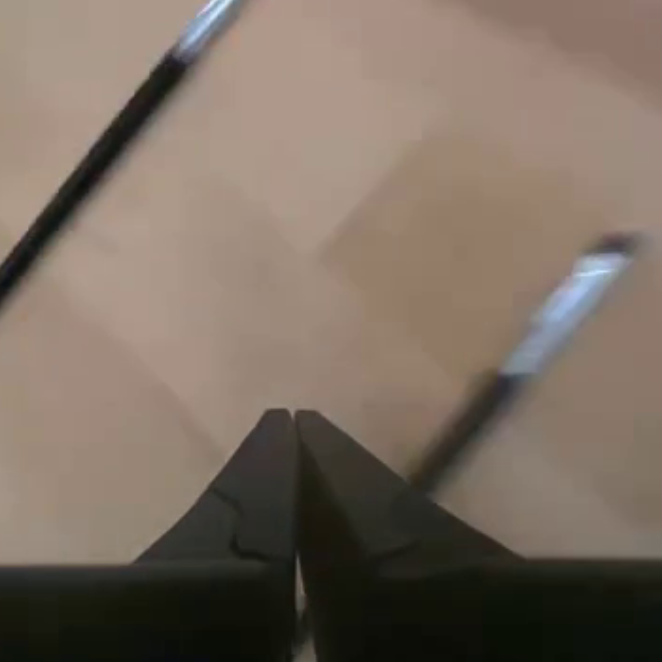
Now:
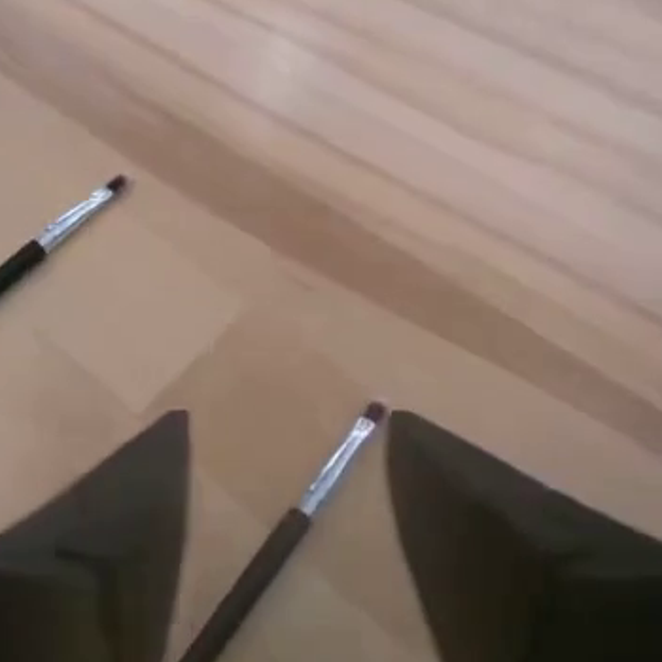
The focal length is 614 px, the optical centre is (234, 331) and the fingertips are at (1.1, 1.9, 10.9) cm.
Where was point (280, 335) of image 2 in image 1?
[485, 148]
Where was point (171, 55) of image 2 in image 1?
out of view
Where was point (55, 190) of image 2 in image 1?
out of view
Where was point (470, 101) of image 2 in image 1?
out of view
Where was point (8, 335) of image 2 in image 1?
[161, 171]
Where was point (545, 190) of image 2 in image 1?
out of view
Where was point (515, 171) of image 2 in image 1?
out of view
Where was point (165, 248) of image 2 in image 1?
[333, 36]
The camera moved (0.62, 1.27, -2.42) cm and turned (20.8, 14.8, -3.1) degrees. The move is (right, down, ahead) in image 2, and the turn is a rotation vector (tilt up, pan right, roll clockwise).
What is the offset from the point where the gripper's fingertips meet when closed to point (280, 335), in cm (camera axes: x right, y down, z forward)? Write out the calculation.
Same point in image 1: (485, 148)
Lens distortion: small
Without the rotation = (485, 148) rotated by (-20.8, -14.8, 3.1) degrees = (310, 390)
Parallax in y = 390 − 335 = 55 px
Pixels from centre = 390 − 331 = 59 px
Depth = (focal length × move down − pixels from centre × move ahead) / parallax = (614 × 1.27 − 59 × (-2.42)) / 55 = (779.78 − (-142.78)) / 55 = 922.56 / 55 = 16.8 cm
Right of the camera = (x − centre x) × depth / focal length = (280 − 234) × 16.8 / 614 = 1.3 cm
Down from the camera = (y − centre y) × depth / focal length = (335 − 331) × 16.8 / 614 = 0.1 cm
From the fingertips = (right, down, depth) − fingertips = (1.3, 0.1, 16.8) − (1.1, 1.9, 10.9) = (0.2, -1.8, 5.9) cm
Is that point where the fingertips would close? no
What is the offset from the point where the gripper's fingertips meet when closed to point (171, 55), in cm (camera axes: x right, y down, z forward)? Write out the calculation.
Same point in image 1: out of view, so can't triangulate
Estimated depth ≈ 24.3 cm
Right of the camera = (x − centre x) × depth / focal length = (171 − 234) × 24.3 / 614 = -2.5 cm
Down from the camera = (y − centre y) × depth / focal length = (55 − 331) × 24.3 / 614 = -10.9 cm
From the fingertips = (right, down, depth) − fingertips = (-2.5, -10.9, 24.3) − (1.1, 1.9, 10.9) = (-3.6, -12.8, 13.4) cm
Is that point where the fingertips would close? no
